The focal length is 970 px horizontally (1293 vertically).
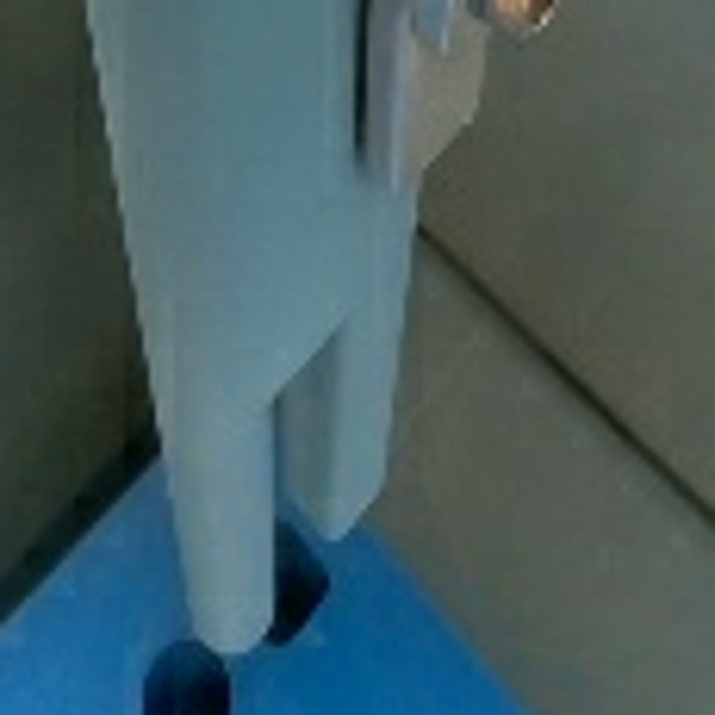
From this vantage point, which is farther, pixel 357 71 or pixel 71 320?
pixel 71 320

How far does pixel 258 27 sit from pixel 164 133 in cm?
1.5

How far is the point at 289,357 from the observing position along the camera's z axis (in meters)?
0.17

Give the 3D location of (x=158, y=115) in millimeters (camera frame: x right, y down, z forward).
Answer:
(-24, -22, 117)

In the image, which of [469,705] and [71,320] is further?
[71,320]

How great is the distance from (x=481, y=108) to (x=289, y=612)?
16.1 cm

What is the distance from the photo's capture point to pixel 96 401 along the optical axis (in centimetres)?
30.4

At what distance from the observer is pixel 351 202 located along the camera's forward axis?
0.15 meters

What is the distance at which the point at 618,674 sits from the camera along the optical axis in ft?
1.04

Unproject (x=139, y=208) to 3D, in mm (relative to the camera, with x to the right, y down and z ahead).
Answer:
(-29, -15, 129)

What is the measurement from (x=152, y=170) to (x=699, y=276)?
0.824 ft

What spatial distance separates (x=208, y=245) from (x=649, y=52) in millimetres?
241

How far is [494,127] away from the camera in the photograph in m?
0.36

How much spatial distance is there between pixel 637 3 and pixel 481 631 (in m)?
0.17

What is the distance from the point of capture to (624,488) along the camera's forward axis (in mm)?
343

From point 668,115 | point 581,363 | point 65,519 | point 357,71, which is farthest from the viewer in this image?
point 581,363

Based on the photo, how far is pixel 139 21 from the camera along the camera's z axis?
108mm

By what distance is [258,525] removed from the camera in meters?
0.19

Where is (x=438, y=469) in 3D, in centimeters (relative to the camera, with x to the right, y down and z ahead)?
(2.7, 2.8, 34.0)

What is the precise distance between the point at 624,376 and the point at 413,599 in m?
0.12

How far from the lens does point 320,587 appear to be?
0.895 ft

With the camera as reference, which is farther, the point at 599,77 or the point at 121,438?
the point at 599,77

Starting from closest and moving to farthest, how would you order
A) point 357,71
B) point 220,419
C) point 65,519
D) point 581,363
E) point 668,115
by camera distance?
1. point 357,71
2. point 220,419
3. point 65,519
4. point 668,115
5. point 581,363
